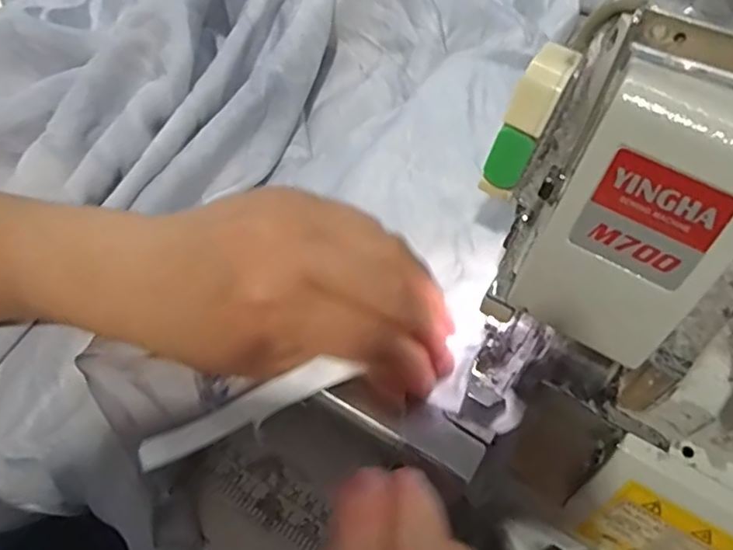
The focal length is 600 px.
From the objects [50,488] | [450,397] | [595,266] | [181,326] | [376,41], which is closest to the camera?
[595,266]

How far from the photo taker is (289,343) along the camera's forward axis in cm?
20.9

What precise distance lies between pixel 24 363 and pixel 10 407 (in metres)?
0.025

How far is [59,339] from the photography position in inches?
13.71

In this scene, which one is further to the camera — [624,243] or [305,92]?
[305,92]

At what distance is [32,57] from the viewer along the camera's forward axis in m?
0.400

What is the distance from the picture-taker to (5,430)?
346mm

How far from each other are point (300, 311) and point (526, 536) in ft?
0.996

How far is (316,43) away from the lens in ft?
1.267

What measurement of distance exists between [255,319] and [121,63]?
0.262 metres

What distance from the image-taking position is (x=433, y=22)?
391 millimetres

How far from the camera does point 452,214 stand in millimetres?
281

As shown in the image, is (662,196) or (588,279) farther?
(588,279)

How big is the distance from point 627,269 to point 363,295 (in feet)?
0.296

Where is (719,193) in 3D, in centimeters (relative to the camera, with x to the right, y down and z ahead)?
(8.7, -2.0, 14.4)

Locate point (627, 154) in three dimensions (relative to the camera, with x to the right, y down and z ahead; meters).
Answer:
(0.067, -0.031, 0.150)

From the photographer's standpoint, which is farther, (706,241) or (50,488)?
(50,488)

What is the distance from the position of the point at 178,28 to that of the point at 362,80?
0.398ft

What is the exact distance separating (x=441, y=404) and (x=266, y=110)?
23.0 cm

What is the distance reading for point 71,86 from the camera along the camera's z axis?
15.07 inches

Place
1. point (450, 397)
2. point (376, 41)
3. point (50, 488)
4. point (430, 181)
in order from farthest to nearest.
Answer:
1. point (376, 41)
2. point (50, 488)
3. point (430, 181)
4. point (450, 397)

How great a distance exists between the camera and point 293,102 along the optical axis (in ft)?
1.280

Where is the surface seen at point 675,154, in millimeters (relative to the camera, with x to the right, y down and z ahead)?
(77, -30, 146)
